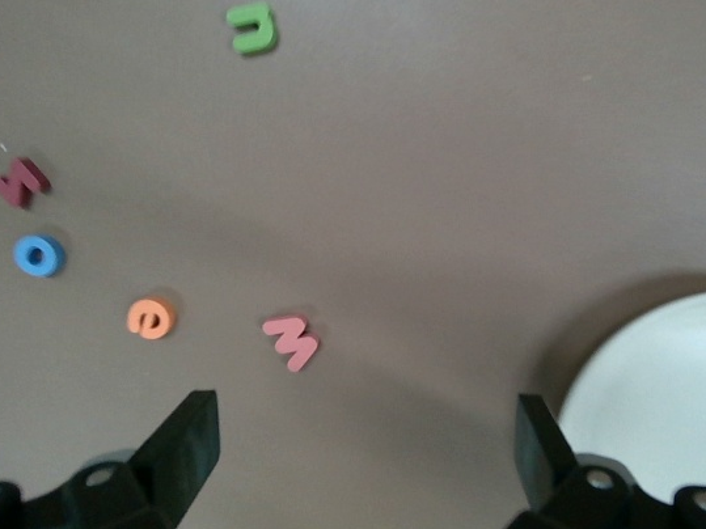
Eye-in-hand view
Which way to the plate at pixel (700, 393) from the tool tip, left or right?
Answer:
right
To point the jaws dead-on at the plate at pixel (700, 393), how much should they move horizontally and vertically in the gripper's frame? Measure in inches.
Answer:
right: 7.6, down: 2.4
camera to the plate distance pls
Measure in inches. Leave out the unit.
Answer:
12.1
